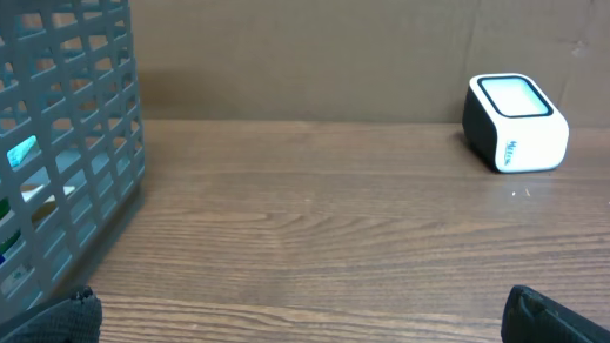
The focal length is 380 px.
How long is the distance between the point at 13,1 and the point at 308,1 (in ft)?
1.358

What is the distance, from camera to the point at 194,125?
0.623 metres

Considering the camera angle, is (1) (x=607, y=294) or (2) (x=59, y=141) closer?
(2) (x=59, y=141)

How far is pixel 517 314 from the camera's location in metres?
0.090

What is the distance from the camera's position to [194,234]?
0.382 m

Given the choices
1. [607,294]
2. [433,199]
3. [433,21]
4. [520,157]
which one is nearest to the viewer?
[607,294]

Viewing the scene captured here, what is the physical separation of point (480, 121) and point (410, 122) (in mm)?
138

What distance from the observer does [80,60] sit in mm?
276

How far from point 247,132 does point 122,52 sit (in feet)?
0.861

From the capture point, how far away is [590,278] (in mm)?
323

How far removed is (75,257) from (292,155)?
29.8 cm

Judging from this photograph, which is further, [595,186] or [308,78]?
[308,78]

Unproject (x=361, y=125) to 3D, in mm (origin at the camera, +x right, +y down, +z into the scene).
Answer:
(89, -74, 609)

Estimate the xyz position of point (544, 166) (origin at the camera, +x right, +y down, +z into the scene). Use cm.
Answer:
(29.3, -0.6, 47.1)

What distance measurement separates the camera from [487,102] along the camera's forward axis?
479 mm

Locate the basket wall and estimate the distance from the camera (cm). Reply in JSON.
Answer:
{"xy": [48, 147], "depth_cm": 24.7}

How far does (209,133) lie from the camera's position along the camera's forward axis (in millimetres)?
594

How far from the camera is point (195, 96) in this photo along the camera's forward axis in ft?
2.138

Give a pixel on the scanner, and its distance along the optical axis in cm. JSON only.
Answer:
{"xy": [516, 123], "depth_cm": 45.4}
